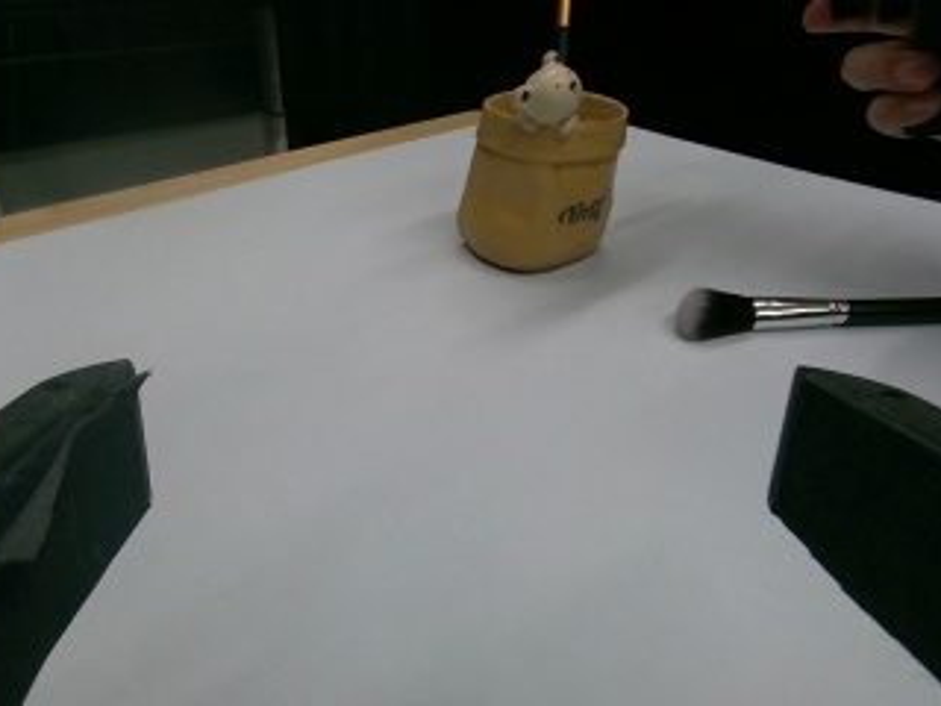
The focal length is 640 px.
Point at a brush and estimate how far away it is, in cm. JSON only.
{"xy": [716, 313], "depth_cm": 28.7}
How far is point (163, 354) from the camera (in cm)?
28.0
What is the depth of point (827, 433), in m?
0.08
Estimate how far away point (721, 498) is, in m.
0.22
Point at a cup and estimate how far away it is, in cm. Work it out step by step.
Pixel: (539, 189)
Endpoints: (473, 165), (611, 194)
Apparent size = √((611 - 473)² + (194 - 165)²) = 141 px
Physical size ≈ 7.4 cm
Distance = focal length · physical size / apparent size = 640 · 7.4 / 141 = 33.6 cm
